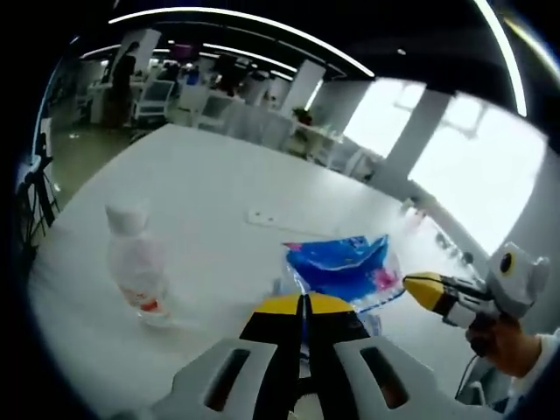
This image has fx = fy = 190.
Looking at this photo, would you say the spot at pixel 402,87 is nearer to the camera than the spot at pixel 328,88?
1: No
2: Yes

2

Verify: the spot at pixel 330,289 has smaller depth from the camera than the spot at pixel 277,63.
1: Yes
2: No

1

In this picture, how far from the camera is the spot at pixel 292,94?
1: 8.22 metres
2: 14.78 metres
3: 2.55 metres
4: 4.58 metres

4

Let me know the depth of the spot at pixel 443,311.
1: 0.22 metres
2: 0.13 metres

2

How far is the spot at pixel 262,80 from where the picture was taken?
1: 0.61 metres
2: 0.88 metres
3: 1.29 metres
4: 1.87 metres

4

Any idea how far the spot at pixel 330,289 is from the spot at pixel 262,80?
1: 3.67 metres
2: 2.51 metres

2

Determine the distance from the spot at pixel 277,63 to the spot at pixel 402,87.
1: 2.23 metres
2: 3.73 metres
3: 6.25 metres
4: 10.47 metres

2

